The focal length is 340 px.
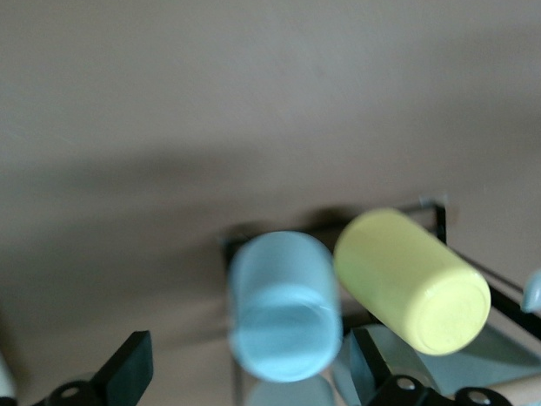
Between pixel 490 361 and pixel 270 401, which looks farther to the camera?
pixel 270 401

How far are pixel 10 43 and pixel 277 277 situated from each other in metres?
0.275

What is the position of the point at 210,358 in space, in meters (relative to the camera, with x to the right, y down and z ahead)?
(-0.064, 0.167, 0.358)

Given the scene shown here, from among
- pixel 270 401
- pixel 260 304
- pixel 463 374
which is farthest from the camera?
pixel 270 401

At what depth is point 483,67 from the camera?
322mm

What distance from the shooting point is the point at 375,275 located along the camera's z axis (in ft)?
0.681

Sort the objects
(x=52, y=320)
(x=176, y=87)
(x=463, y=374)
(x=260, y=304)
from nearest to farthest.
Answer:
1. (x=260, y=304)
2. (x=463, y=374)
3. (x=176, y=87)
4. (x=52, y=320)

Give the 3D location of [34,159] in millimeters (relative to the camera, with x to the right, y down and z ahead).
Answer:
(-201, -37, 286)

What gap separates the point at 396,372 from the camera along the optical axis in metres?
0.237

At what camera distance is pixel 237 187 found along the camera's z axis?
317 millimetres

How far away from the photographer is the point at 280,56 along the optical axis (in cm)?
29.4

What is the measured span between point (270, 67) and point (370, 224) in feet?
0.533

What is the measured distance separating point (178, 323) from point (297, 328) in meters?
0.207

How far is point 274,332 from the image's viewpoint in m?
0.175

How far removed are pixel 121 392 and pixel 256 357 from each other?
0.245 ft

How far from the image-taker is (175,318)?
0.341 metres

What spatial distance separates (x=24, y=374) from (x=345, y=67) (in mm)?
429

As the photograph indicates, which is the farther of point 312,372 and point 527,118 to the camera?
point 527,118

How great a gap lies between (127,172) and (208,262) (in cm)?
11.2

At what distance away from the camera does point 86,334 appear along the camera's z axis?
13.06 inches

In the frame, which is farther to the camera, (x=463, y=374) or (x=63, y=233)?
(x=63, y=233)

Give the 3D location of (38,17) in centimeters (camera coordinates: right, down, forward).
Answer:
(-17.9, -14.2, 26.2)

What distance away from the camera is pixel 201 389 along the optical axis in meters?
0.366
